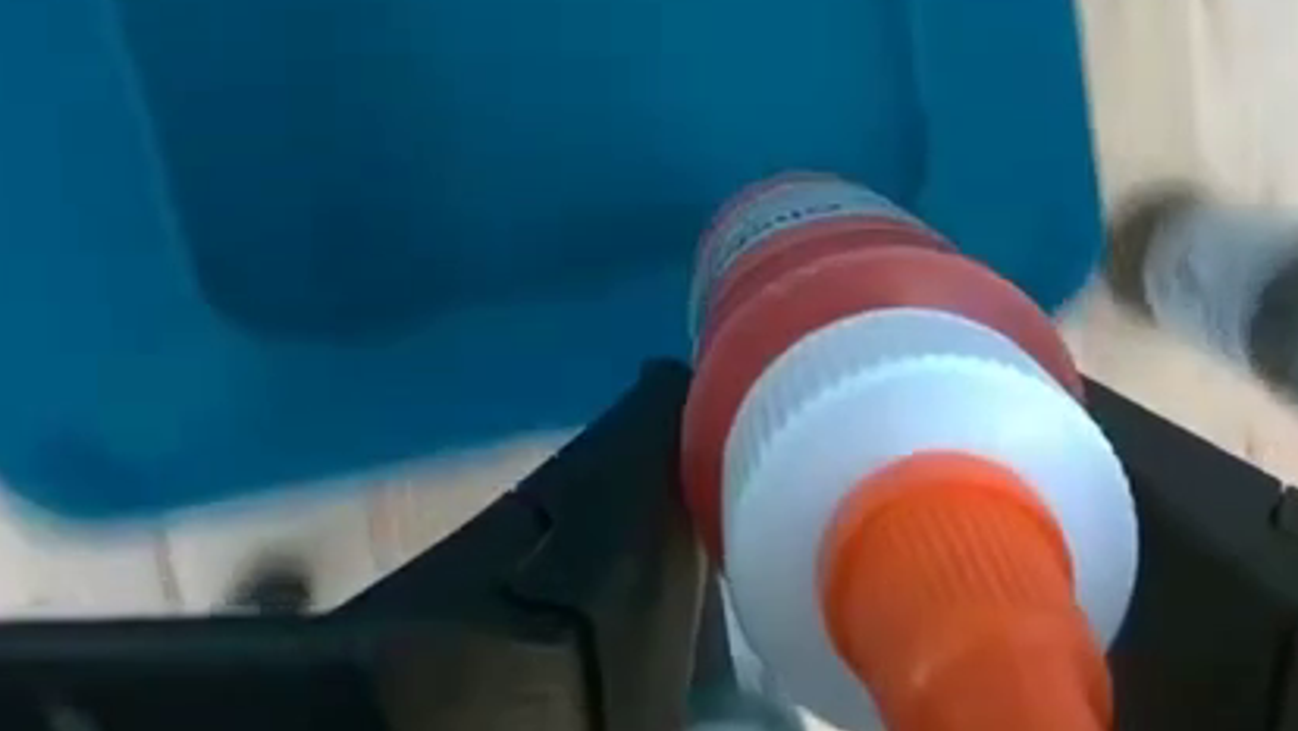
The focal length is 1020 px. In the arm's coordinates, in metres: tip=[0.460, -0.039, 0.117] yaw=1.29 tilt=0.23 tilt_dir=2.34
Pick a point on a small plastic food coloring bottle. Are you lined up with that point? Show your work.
Small plastic food coloring bottle: at (904, 450)
Going straight down, the gripper lands at: (864, 394)
Offset right in the picture ≈ -0.007 m, ignoring height (the point only appears right of the landing spot because of the viewpoint)
Offset up in the picture ≈ 0.009 m, ignoring height (the point only appears below the landing spot because of the viewpoint)
Picture right, in the arm's axes = (cos(yaw), sin(yaw)) = (cos(1.29), sin(1.29)) = (0.277, 0.961)
Picture up, in the arm's axes = (-sin(yaw), cos(yaw)) = (-0.961, 0.277)
Move = offset right × picture right + offset up × picture up = -0.007 × (0.277, 0.961) + 0.009 × (-0.961, 0.277) = (-0.011, -0.004) m
Goal = tip + move = (0.460, -0.039) + (-0.011, -0.004) = (0.449, -0.043) m
Length of the move = √((-0.011)² + (-0.004)²) = 0.012 m
Lined up (within 0.02 m)? 0.012 < 0.02, so yes
